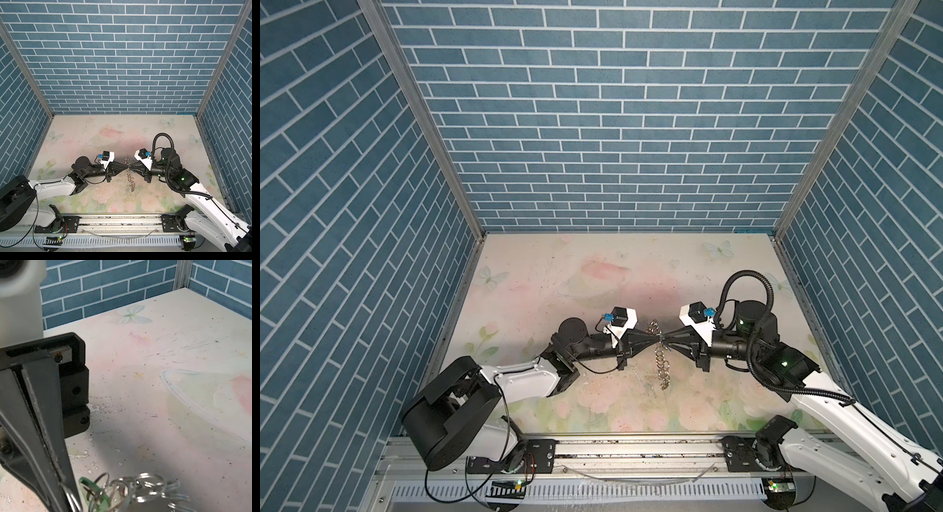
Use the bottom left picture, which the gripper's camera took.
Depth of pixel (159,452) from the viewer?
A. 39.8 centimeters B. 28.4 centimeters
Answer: A
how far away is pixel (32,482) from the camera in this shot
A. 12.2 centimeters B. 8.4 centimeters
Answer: A
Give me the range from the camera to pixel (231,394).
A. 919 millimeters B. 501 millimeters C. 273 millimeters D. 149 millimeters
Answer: B
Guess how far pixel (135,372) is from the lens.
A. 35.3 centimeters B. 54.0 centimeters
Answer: B
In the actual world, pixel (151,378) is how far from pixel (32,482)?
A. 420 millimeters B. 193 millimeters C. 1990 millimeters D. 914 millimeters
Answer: A
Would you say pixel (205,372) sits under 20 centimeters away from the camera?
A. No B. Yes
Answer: A
